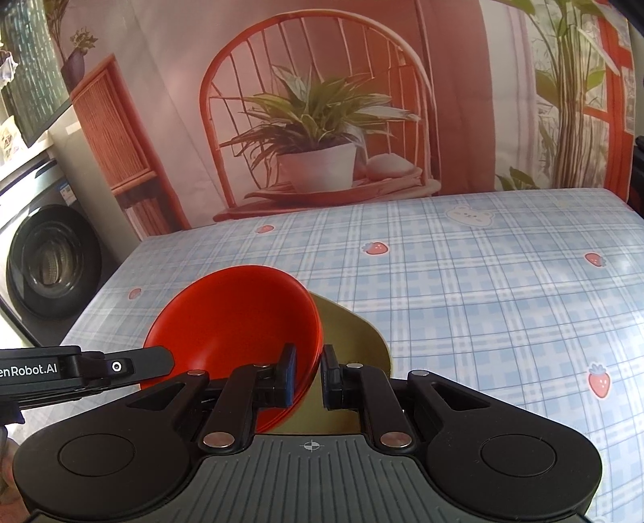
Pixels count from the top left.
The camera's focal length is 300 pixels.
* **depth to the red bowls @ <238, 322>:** 190 millimetres
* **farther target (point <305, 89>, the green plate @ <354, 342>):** point <305, 89>
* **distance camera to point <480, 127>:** 413 millimetres
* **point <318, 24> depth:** 340 millimetres
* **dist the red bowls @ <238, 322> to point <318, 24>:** 455 millimetres
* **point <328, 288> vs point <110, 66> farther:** point <110, 66>
